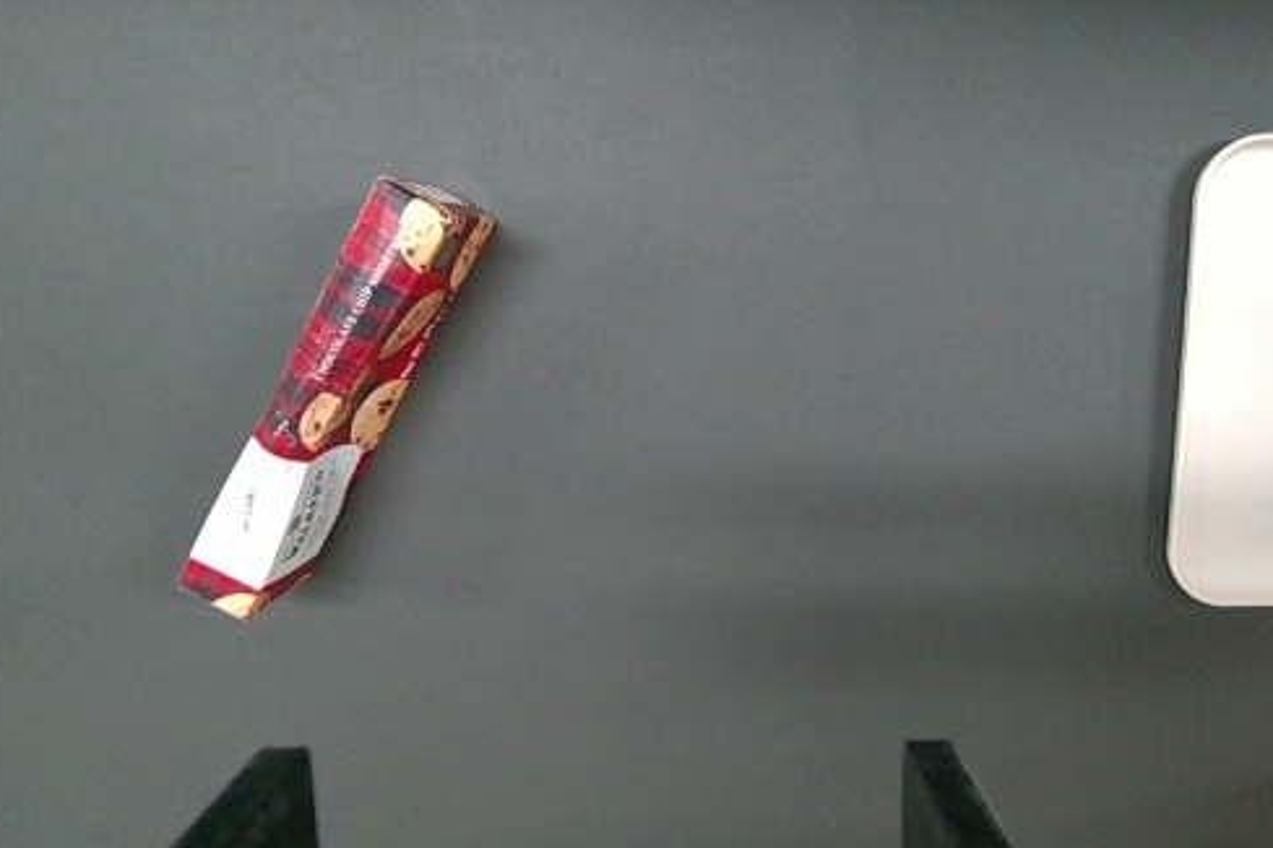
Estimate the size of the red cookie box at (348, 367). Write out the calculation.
Physical size ≈ 22.8 cm
Endpoints: (219, 609), (442, 192)
Apparent size = √((442 − 219)² + (609 − 192)²) = 473 px
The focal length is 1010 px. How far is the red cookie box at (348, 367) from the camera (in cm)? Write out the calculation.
Depth = focal length × physical size / apparent size = 1010 × 22.8 / 473 = 48.7 cm
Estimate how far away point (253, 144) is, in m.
0.511
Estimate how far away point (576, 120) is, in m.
0.513
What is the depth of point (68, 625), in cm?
55.7
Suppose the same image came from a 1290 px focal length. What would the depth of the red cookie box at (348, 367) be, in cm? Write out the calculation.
Depth = focal length × physical size / apparent size = 1290 × 22.8 / 473 = 62.2 cm
